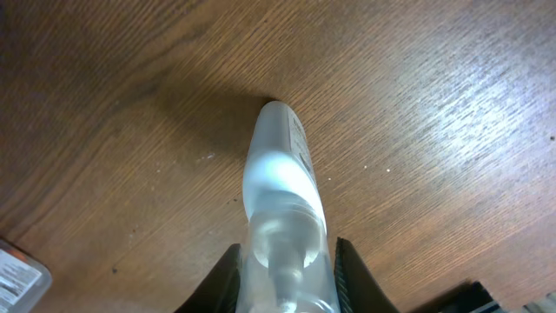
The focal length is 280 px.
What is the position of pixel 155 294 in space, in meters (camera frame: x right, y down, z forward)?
(-0.117, 0.135, 0.272)

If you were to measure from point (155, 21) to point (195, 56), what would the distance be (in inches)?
1.22

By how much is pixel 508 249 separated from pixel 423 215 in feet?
0.300

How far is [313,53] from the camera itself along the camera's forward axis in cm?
18.1

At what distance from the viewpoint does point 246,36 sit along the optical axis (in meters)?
0.177

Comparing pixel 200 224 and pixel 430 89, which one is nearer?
pixel 430 89

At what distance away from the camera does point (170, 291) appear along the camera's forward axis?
0.271 metres

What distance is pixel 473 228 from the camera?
0.776 feet

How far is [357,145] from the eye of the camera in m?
0.207

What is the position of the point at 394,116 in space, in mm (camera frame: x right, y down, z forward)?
(84, -27, 198)

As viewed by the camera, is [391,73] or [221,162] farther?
[221,162]

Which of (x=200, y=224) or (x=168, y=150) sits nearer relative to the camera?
(x=168, y=150)

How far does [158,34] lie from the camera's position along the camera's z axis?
0.581 ft

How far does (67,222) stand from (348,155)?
0.240 metres

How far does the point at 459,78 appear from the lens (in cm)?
18.7

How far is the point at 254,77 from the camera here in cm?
18.8

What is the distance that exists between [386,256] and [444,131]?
121 millimetres

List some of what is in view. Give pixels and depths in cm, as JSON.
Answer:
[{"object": "white bottle", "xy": [282, 204], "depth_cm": 10.6}]
